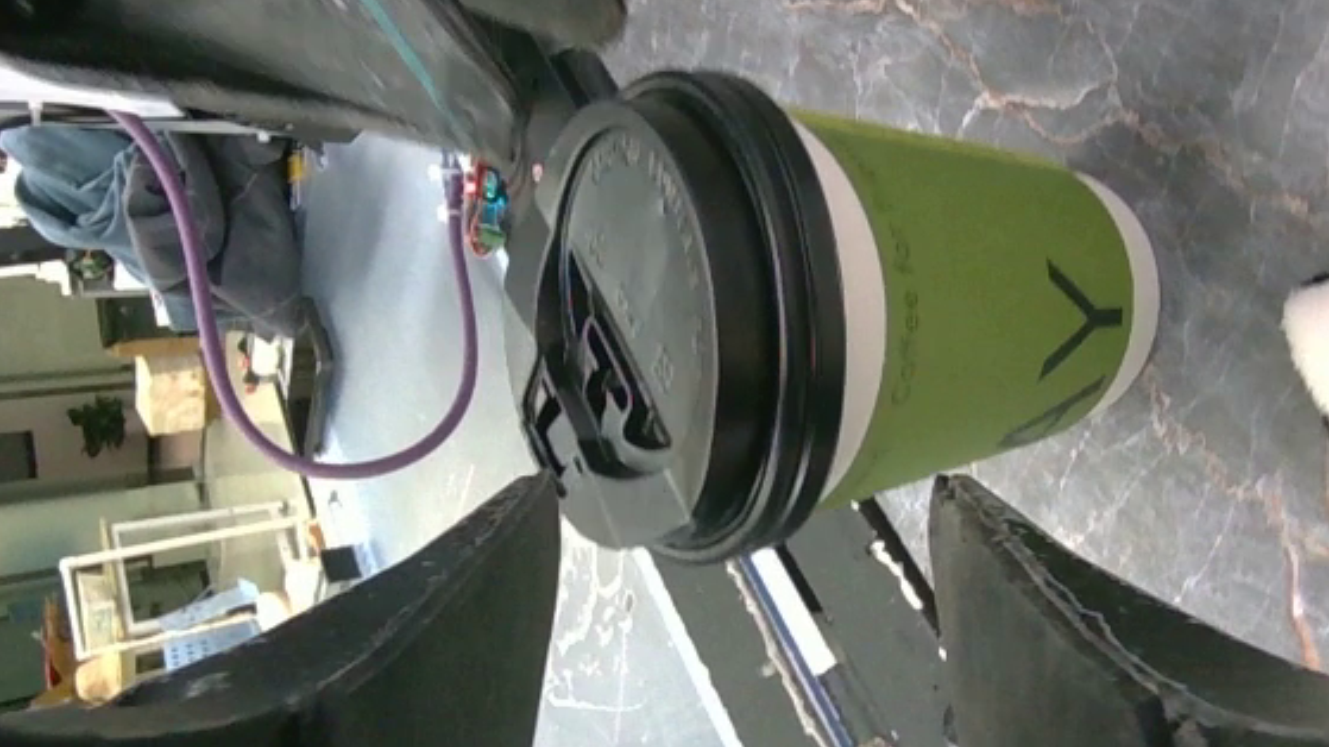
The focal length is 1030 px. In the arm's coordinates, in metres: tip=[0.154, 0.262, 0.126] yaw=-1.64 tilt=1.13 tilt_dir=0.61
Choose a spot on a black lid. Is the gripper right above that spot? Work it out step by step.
Black lid: pixel (685, 381)
Going straight down, the gripper lands at: (801, 485)
Error right in the image ≈ -0.014 m
Error up in the image ≈ 0.015 m
Image right, in the arm's axes = (cos(yaw), sin(yaw)) = (cos(-1.64), sin(-1.64)) = (-0.069, -0.998)
Image up, in the arm's axes = (-sin(yaw), cos(yaw)) = (0.998, -0.069)
Move = error right · image right + error up · image up = -0.014 · (-0.069, -0.998) + 0.015 · (0.998, -0.069) = (0.016, 0.013) m
New position = tip + move = (0.154, 0.262) + (0.016, 0.013) = (0.170, 0.275) m
Length of the move = √(0.016² + 0.013²) = 0.021 m
Lined up (within 0.02 m)? 0.021 ≥ 0.02, so no
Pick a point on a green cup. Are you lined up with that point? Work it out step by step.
Green cup: pixel (838, 303)
Going straight down, the gripper lands at: (801, 485)
Error right in the image ≈ 0.003 m
Error up in the image ≈ 0.027 m
Image right, in the arm's axes = (cos(yaw), sin(yaw)) = (cos(-1.64), sin(-1.64)) = (-0.069, -0.998)
Image up, in the arm's axes = (-sin(yaw), cos(yaw)) = (0.998, -0.069)
Move = error right · image right + error up · image up = 0.003 · (-0.069, -0.998) + 0.027 · (0.998, -0.069) = (0.027, -0.005) m
New position = tip + move = (0.154, 0.262) + (0.027, -0.005) = (0.181, 0.257) m
Length of the move = √(0.027² + (-0.005)²) = 0.027 m
Lined up (within 0.02 m)? 0.027 ≥ 0.02, so no
